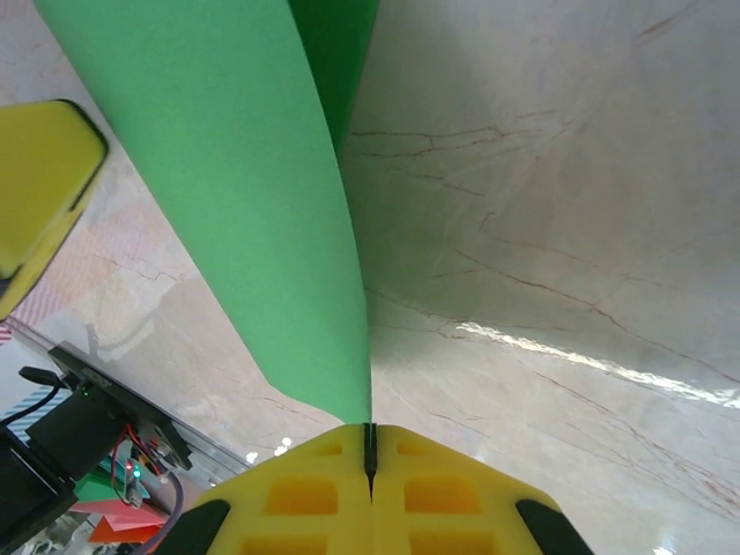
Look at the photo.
Tell me the distance from the camera to pixel (290,239). (in cm) Just the number. Answer: 11.3
Distance of pixel (119,235) relative to pixel (539,264) in cm? Just the number. Answer: 17.5
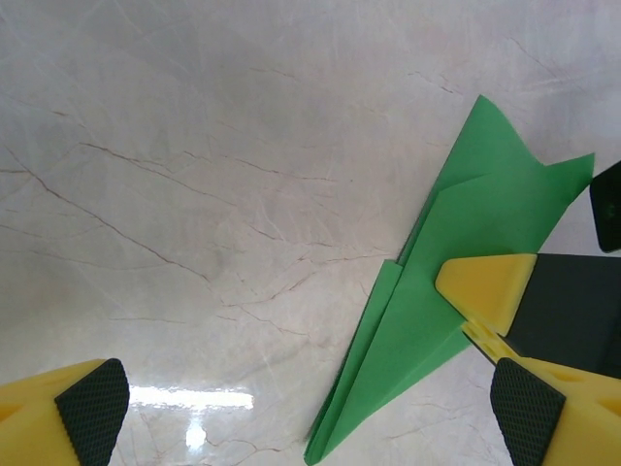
Tell me the distance from the camera to pixel (275,106). (in cm) Just the number. Answer: 13.5
Distance of pixel (275,106) relative to pixel (240,240) in cm? Just the number. Answer: 4.9
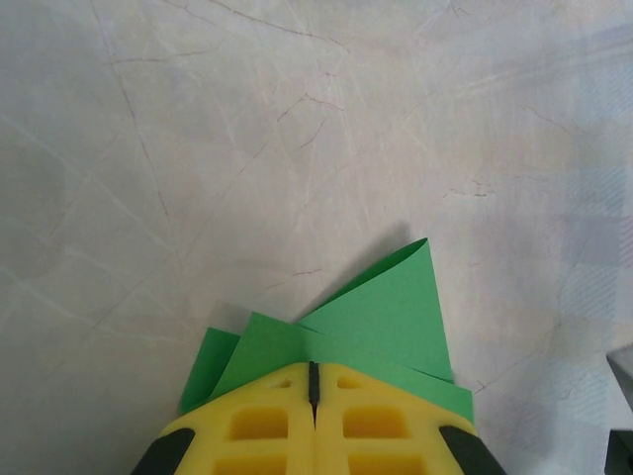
Tell me the distance from the camera to pixel (161,81). (in cm) Just the number. Answer: 7.0
Distance of pixel (259,323) relative to pixel (161,81) in cm? Just the number. Answer: 5.1
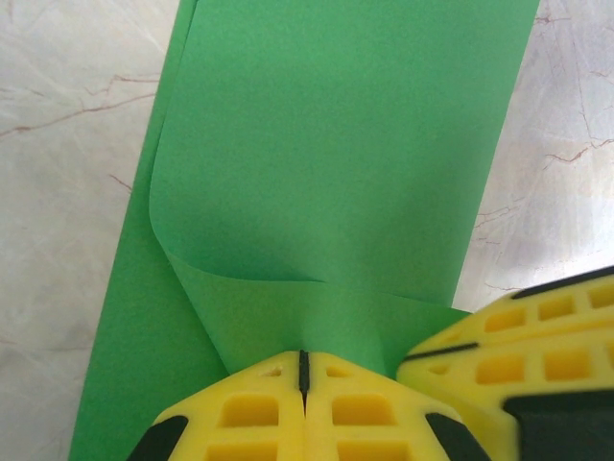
Tell me the distance from the camera to pixel (208,180). (in cm) Just the number. Answer: 7.5
Distance of pixel (247,424) relative to pixel (188,84) in cm? Just the number. Answer: 6.6
